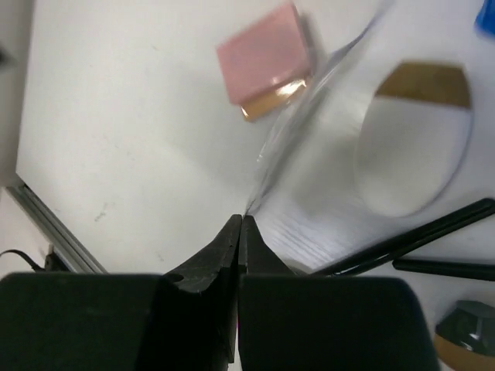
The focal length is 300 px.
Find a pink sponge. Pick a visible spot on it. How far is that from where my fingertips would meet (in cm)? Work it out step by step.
Where the fingertips would meet: at (242, 222), depth ~ 14.9 cm
Pink sponge: at (267, 56), depth ~ 22.9 cm
Ahead = object depth - fingertip depth = 22.9 - 14.9 = 8.0 cm
Right of the fingertips ~ 1.6 cm
Down from the fingertips ~ -11.5 cm
Straight-line distance = sqrt(ahead**2 + right**2 + down**2) = sqrt(8.0**2 + 1.6**2 + (-11.5)**2) = 14.1 cm
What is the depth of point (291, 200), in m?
0.252
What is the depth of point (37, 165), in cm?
49.9
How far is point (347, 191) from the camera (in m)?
0.226
